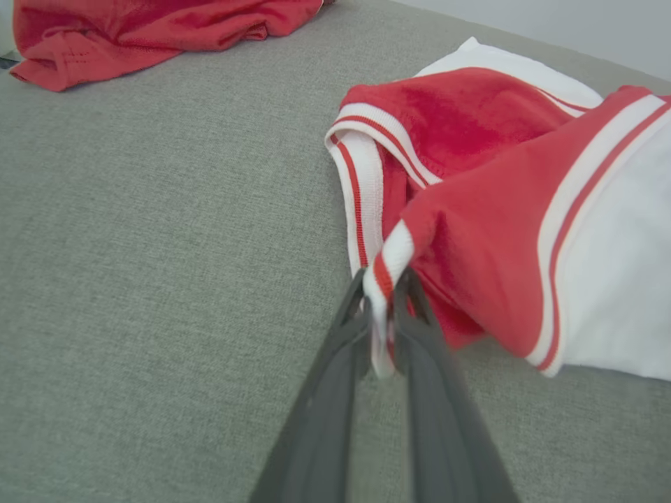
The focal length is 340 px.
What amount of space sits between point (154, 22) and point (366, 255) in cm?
22.6

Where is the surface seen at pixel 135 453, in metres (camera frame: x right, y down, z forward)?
(-0.077, 0.078, 0.133)

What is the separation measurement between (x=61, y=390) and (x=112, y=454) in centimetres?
3.4

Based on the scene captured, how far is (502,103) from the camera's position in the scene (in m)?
0.19

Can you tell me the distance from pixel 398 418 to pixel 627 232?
12.9 cm

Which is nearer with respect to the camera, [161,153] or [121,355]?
[121,355]

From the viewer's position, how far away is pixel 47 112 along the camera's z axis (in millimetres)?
219

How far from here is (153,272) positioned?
0.16m

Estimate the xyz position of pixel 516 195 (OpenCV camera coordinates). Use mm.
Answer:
(73, -23, 130)

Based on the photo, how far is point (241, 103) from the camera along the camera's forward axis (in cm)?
22.2

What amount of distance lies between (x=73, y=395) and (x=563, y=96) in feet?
1.04

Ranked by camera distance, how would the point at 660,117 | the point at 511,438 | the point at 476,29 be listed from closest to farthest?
the point at 511,438, the point at 660,117, the point at 476,29

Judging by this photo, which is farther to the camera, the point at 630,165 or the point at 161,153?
the point at 161,153

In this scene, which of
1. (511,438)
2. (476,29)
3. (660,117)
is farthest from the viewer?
(476,29)

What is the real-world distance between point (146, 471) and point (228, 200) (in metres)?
0.12

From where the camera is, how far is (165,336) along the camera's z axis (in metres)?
0.15

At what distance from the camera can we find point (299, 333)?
0.490ft

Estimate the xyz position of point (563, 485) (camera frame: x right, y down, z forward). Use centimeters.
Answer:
(9.2, 9.5, 12.0)

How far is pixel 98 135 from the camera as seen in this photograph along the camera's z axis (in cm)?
20.6

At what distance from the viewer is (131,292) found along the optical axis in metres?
0.16

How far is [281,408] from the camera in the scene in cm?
13.8

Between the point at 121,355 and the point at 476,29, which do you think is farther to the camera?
the point at 476,29

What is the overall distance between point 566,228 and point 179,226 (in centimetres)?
17.6
